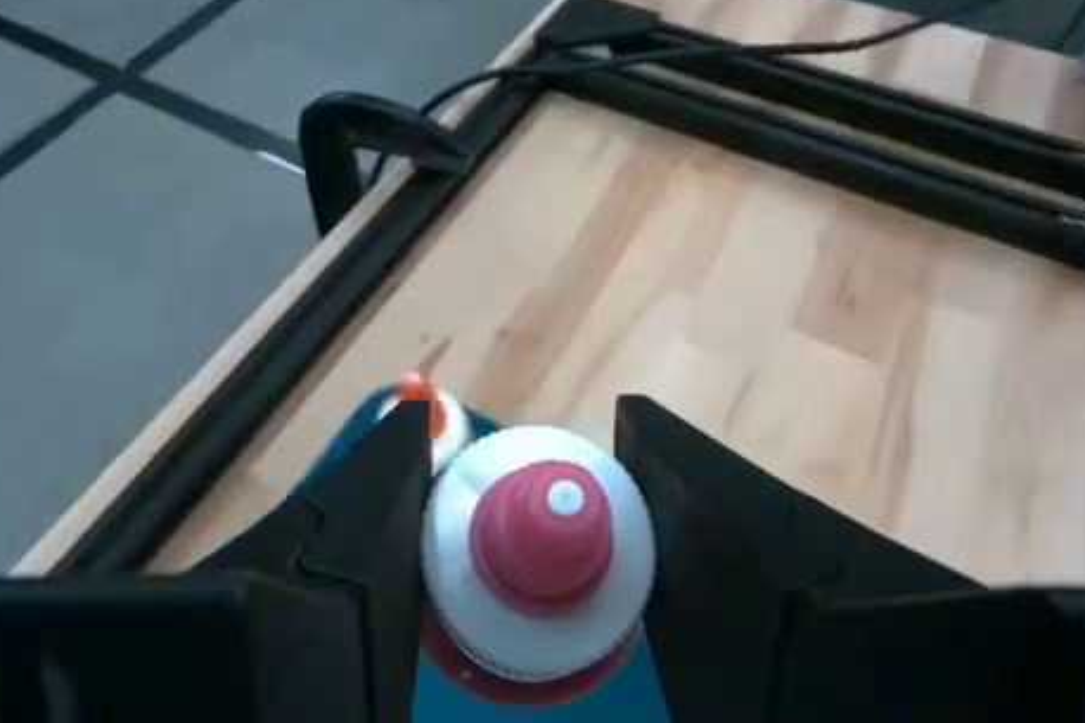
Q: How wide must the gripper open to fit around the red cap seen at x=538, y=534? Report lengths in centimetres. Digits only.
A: 1.5
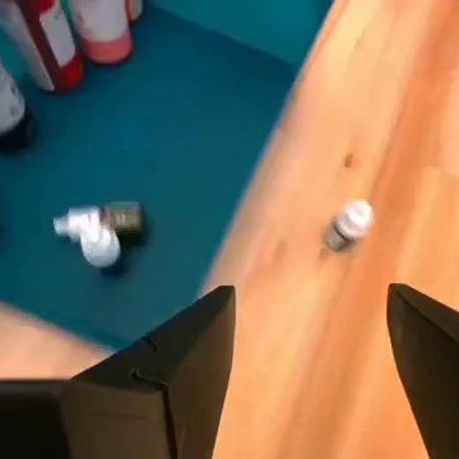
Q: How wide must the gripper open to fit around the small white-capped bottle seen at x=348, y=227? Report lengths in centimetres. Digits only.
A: 1.9
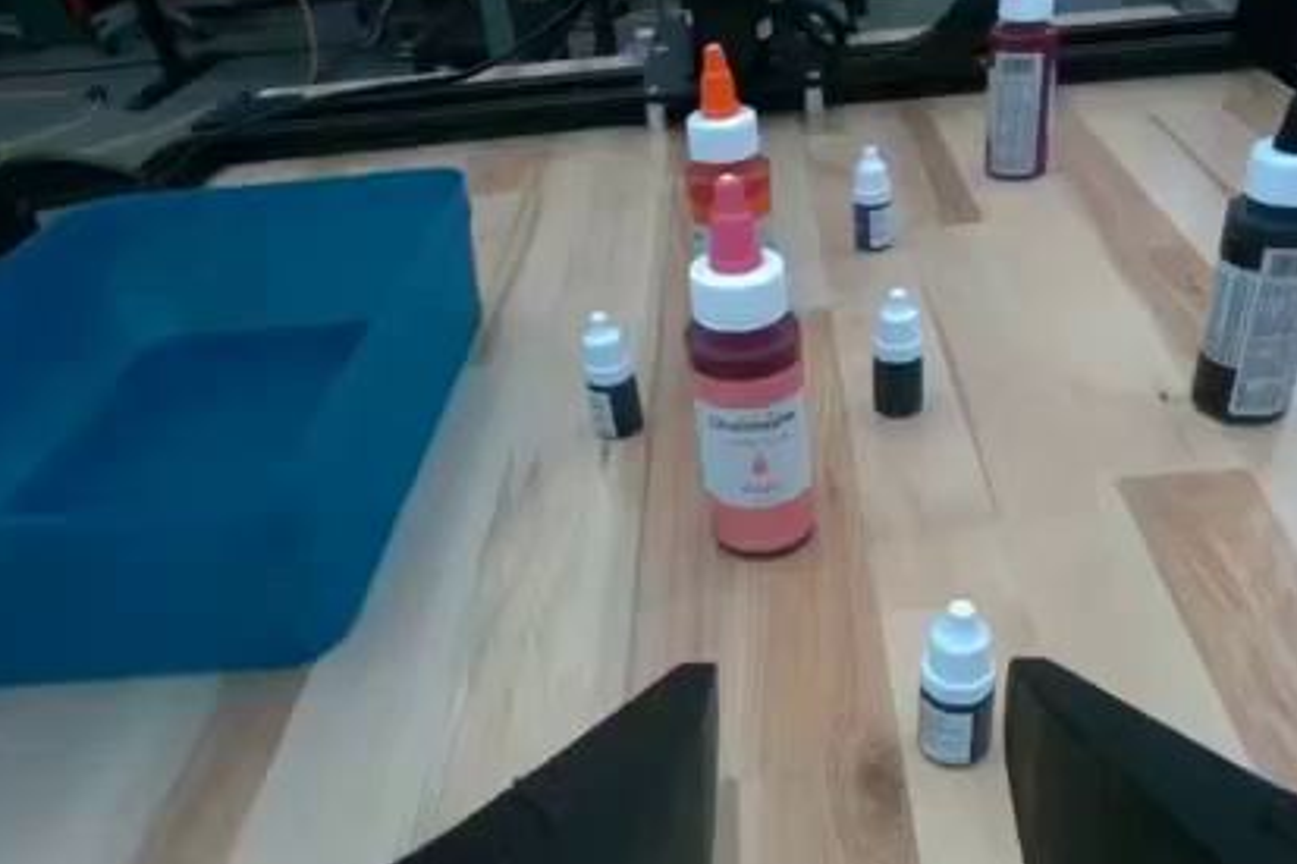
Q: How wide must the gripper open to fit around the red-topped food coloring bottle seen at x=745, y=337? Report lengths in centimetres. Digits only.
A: 3.0
